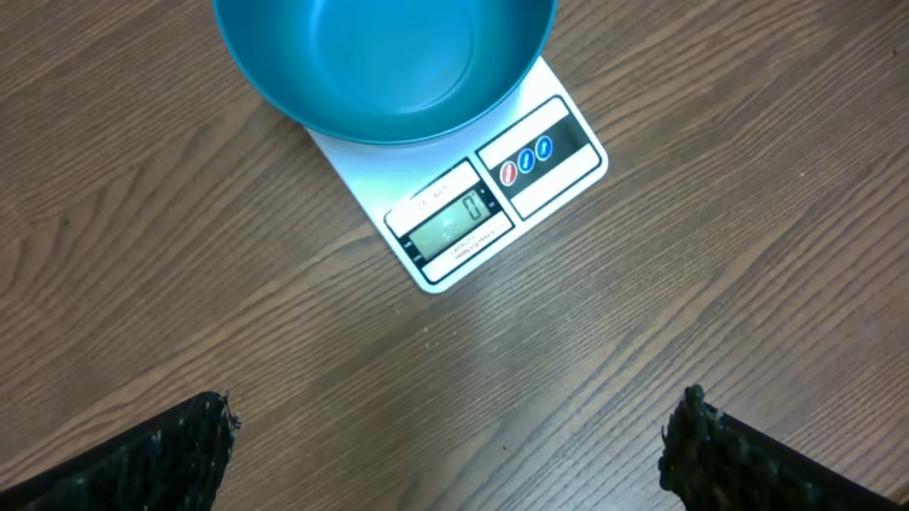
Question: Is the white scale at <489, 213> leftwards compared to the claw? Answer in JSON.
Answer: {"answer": false}

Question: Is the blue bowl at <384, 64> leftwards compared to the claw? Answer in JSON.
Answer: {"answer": true}

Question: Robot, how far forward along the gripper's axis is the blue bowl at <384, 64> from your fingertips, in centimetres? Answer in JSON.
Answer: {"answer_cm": 24.4}

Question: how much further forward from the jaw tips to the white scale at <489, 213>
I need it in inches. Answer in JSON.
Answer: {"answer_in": 8.4}

